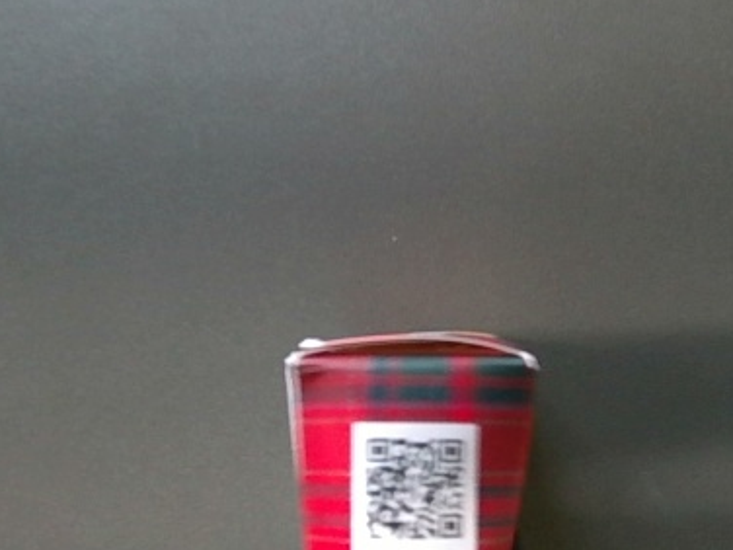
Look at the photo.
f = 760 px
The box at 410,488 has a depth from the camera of 118 millimetres.
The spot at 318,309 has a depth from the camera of 227 millimetres.
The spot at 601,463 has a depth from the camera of 210 millimetres.
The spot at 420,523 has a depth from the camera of 117 millimetres.
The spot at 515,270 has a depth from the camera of 219 millimetres.
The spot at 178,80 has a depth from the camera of 239 millimetres.
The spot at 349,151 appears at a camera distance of 229 millimetres.
